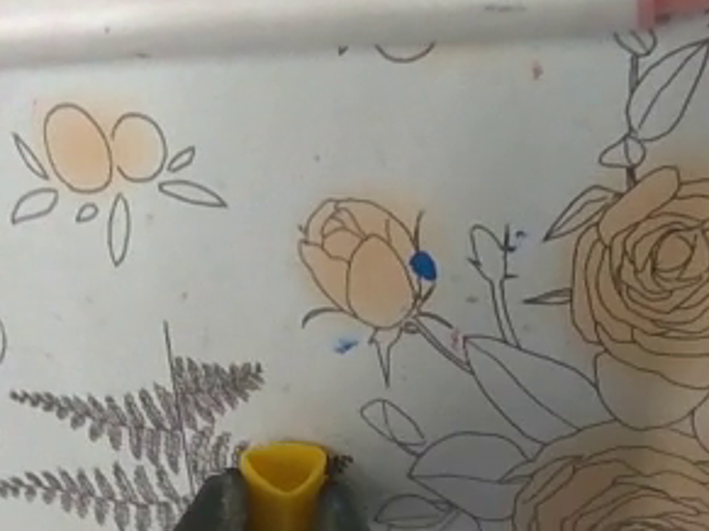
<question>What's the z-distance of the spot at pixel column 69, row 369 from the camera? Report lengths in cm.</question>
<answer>15.4</answer>
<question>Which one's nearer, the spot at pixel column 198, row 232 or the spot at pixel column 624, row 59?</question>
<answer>spot at pixel column 624, row 59</answer>
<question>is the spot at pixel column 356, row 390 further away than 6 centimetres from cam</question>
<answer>yes</answer>
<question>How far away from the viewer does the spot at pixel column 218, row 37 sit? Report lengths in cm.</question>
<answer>11.8</answer>
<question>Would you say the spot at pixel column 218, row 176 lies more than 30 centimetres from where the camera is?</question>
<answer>no</answer>
